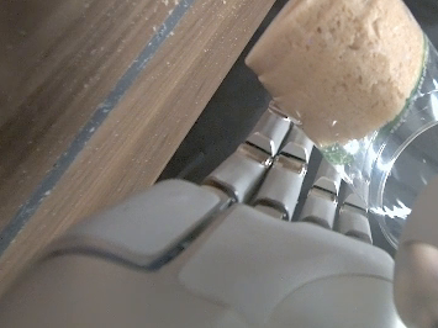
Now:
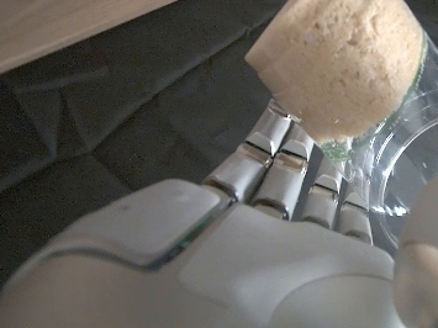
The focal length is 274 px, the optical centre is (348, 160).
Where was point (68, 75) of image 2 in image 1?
[182, 170]
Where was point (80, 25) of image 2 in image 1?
[183, 135]
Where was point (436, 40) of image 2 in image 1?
out of view
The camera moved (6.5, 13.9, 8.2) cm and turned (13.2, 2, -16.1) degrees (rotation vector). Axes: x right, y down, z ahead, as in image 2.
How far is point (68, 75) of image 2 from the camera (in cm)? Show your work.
Match in image 1: (182, 170)
Lens distortion: small, but non-square pixels can throw off triangulation
Depth ≈ 35.4 cm
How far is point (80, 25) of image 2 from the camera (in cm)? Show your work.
Match in image 1: (183, 135)
Lens distortion: small, but non-square pixels can throw off triangulation
Depth ≈ 32.9 cm
